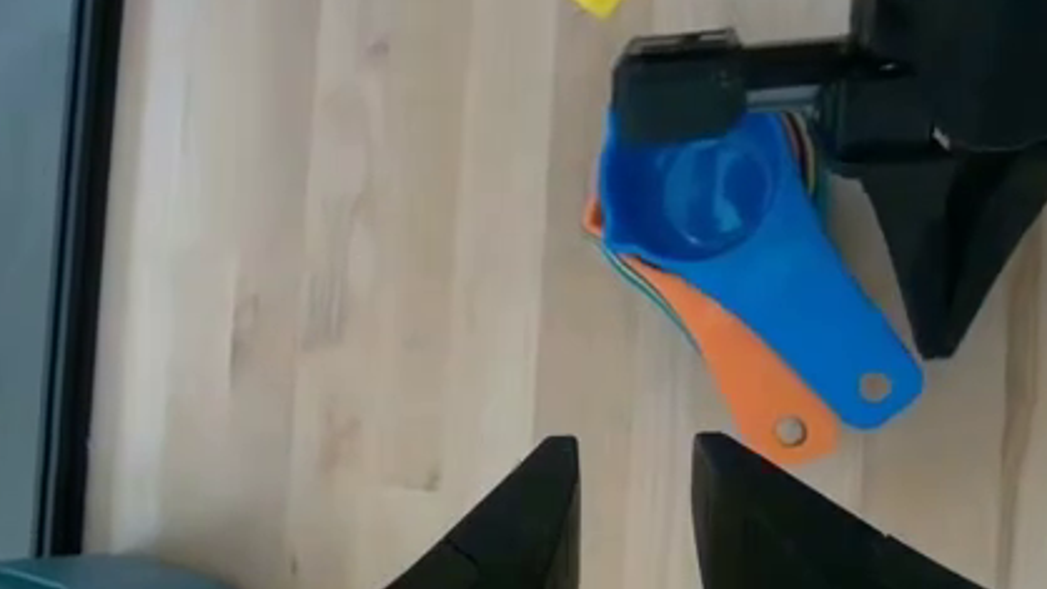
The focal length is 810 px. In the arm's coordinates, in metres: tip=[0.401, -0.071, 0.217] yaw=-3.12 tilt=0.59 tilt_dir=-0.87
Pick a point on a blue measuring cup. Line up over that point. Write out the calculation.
Blue measuring cup: pixel (707, 209)
Where the gripper would land: (802, 434)
Offset right in the image ≈ -0.030 m
Offset up in the image ≈ 0.079 m
Image right, in the arm's axes = (cos(yaw), sin(yaw)) = (cos(-3.12), sin(-3.12)) = (-1.000, -0.022)
Image up, in the arm's axes = (-sin(yaw), cos(yaw)) = (0.022, -1.000)
Move = offset right * image right + offset up * image up = -0.030 * (-1.000, -0.022) + 0.079 * (0.022, -1.000) = (0.032, -0.078) m
Goal = tip + move = (0.401, -0.071) + (0.032, -0.078) = (0.433, -0.149) m
Length of the move = sqrt(0.032^2 + (-0.078)^2) = 0.084 m
Already lined up (within 0.02 m)? 0.084 >= 0.02, so no
